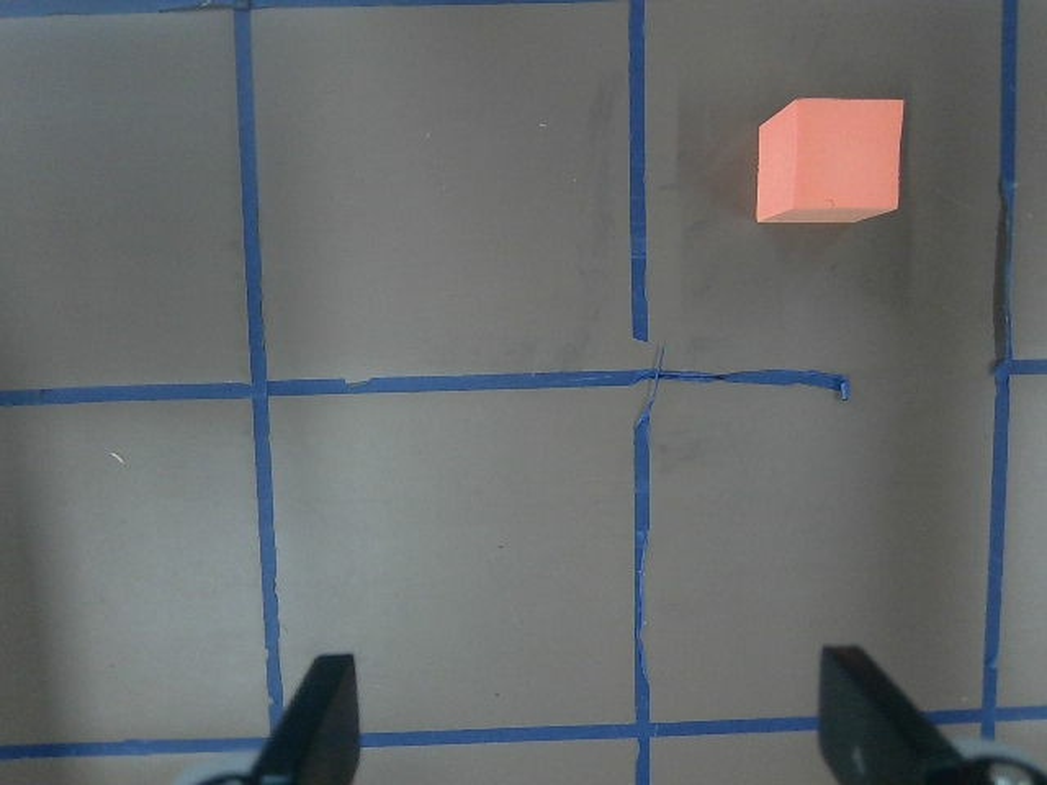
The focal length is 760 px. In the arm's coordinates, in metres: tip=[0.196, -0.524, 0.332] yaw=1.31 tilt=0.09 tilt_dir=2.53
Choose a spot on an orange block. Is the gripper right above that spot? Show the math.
Orange block: pixel (830, 151)
Spot straight below the gripper: (535, 472)
Error right in the picture ≈ 0.165 m
Error up in the picture ≈ 0.182 m
Picture right, in the arm's axes = (cos(yaw), sin(yaw)) = (cos(1.31), sin(1.31)) = (0.258, 0.966)
Picture up, in the arm's axes = (-sin(yaw), cos(yaw)) = (-0.966, 0.258)
Move = error right · picture right + error up · picture up = 0.165 · (0.258, 0.966) + 0.182 · (-0.966, 0.258) = (-0.133, 0.206) m
New position = tip + move = (0.196, -0.524) + (-0.133, 0.206) = (0.063, -0.318) m
Distance to move = √((-0.133)² + 0.206²) = 0.245 m
Lined up (within 0.02 m)? 0.245 ≥ 0.02, so no
